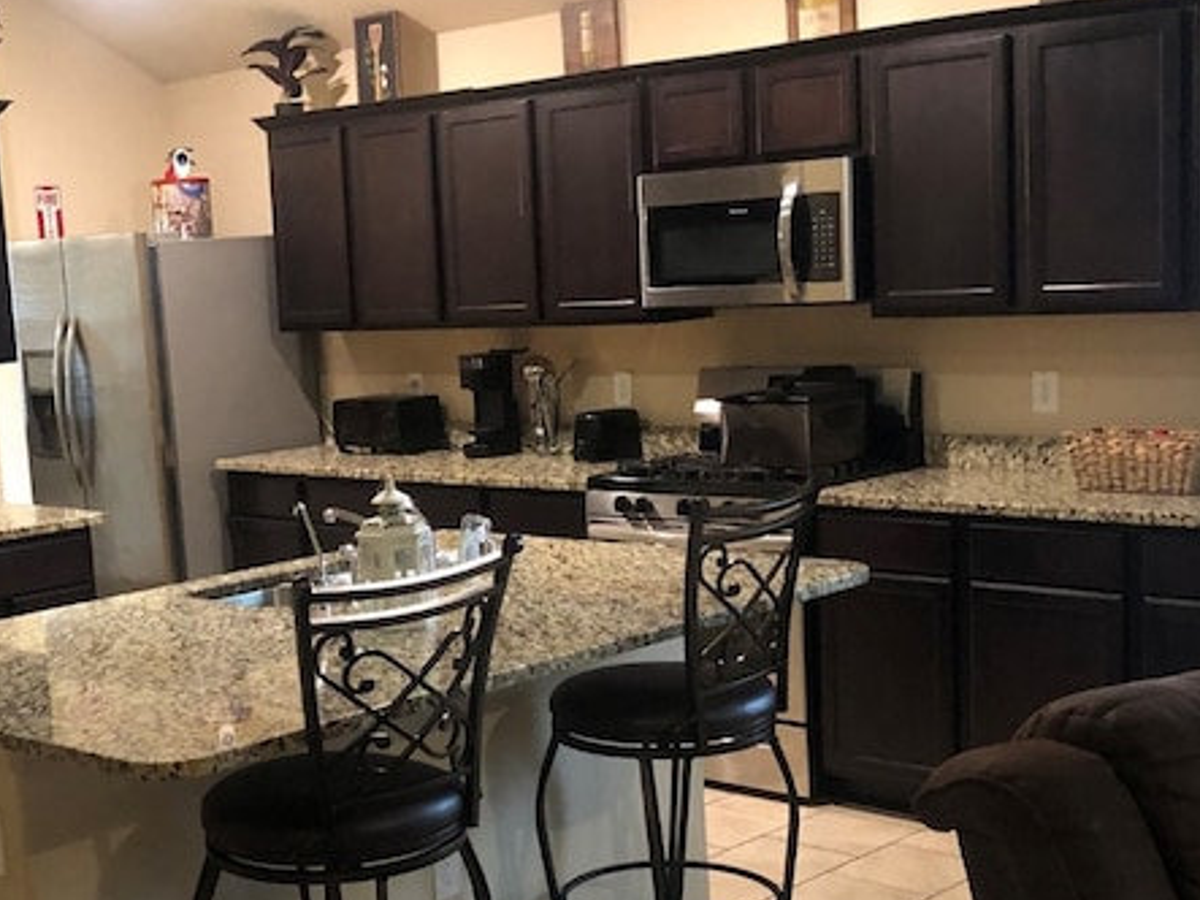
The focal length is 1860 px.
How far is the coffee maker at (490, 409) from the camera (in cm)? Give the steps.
Opposite edges: (489, 349), (492, 456)
Real size: about 36.9 cm
Size in the image = sqrt((492 - 489)^2 + (456 - 349)^2) = 107 px
Distance = focal length * real size / size in the image = 1860 * 36.9 / 107 = 641.4 cm
